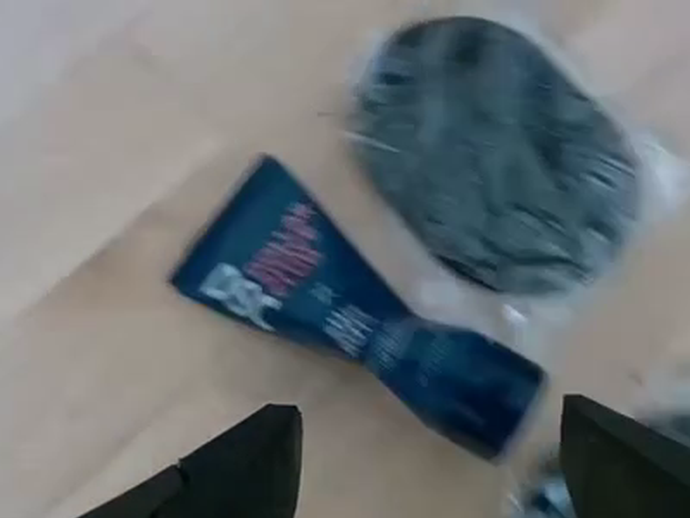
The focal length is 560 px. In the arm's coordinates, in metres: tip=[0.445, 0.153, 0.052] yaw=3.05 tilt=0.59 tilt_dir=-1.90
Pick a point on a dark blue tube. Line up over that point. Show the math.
Dark blue tube: pixel (357, 320)
Where the gripper would land: (407, 418)
Offset right in the image ≈ -0.011 m
Offset up in the image ≈ 0.023 m
Image right, in the arm's axes = (cos(yaw), sin(yaw)) = (cos(3.05), sin(3.05)) = (-0.996, 0.091)
Image up, in the arm's axes = (-sin(yaw), cos(yaw)) = (-0.091, -0.996)
Move = offset right * image right + offset up * image up = -0.011 * (-0.996, 0.091) + 0.023 * (-0.091, -0.996) = (0.009, -0.024) m
Target = tip + move = (0.445, 0.153) + (0.009, -0.024) = (0.454, 0.129) m
Length of the move = sqrt(0.009^2 + (-0.024)^2) = 0.026 m
Lined up to begin with (within 0.02 m)? 0.026 >= 0.02, so no
